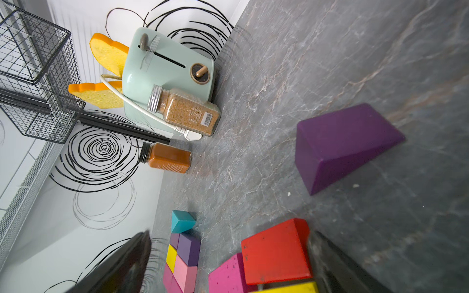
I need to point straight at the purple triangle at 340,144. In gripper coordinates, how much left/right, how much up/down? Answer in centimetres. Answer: right 5.6, up 5.1
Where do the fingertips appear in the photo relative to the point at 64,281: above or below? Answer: above
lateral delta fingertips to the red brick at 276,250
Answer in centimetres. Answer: right 3.1
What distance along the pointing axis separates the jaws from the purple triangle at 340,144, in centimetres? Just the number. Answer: 1.4
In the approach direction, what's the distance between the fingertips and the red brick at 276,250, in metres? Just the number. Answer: 0.007
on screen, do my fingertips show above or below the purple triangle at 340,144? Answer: below
